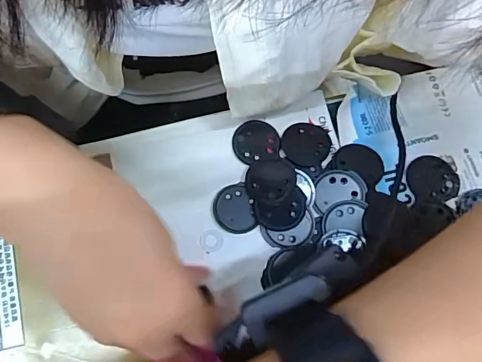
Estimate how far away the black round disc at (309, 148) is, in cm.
26.5
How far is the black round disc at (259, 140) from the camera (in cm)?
26.7
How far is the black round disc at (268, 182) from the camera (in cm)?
25.6
